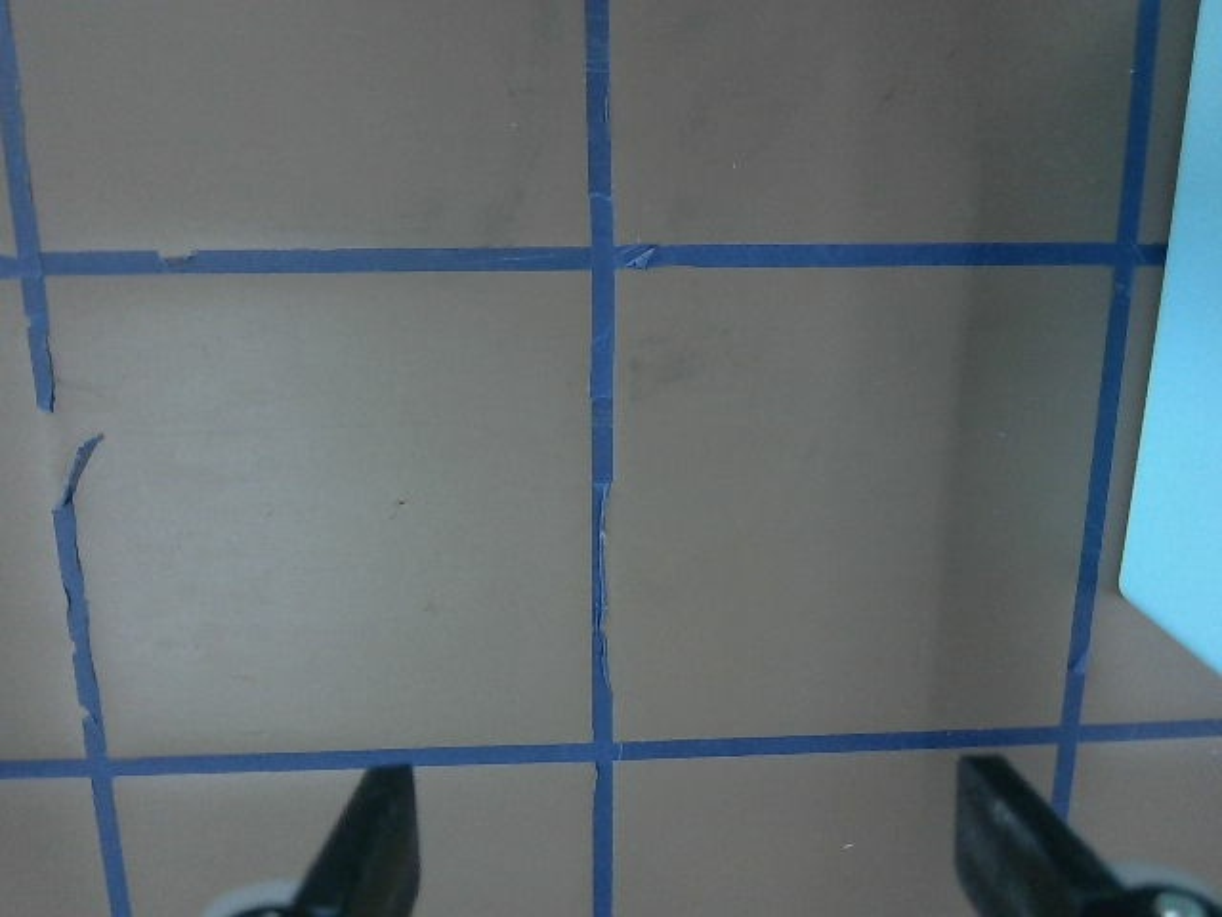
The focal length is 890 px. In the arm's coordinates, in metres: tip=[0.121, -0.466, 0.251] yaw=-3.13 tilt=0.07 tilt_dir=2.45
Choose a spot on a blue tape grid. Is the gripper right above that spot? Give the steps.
Blue tape grid: pixel (1127, 253)
Going straight down, the gripper lands at: (613, 498)
Error right in the picture ≈ 0.235 m
Error up in the picture ≈ 0.106 m
Picture right, in the arm's axes = (cos(yaw), sin(yaw)) = (cos(-3.13), sin(-3.13)) = (-1.000, -0.012)
Picture up, in the arm's axes = (-sin(yaw), cos(yaw)) = (0.012, -1.000)
Move = error right × picture right + error up × picture up = 0.235 × (-1.000, -0.012) + 0.106 × (0.012, -1.000) = (-0.234, -0.109) m
New position = tip + move = (0.121, -0.466) + (-0.234, -0.109) = (-0.113, -0.575) m
Distance to move = √((-0.234)² + (-0.109)²) = 0.258 m
Lined up (within 0.02 m)? 0.258 ≥ 0.02, so no
